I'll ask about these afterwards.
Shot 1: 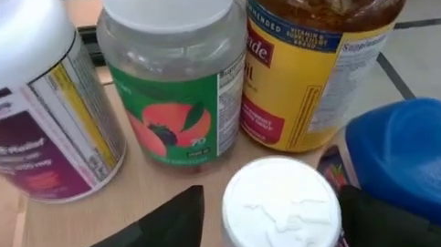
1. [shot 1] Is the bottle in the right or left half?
left
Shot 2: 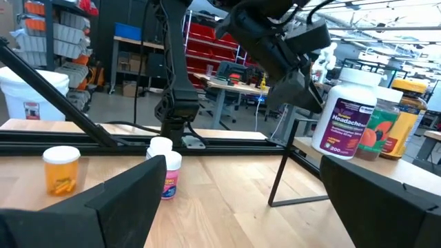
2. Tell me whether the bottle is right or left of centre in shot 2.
right
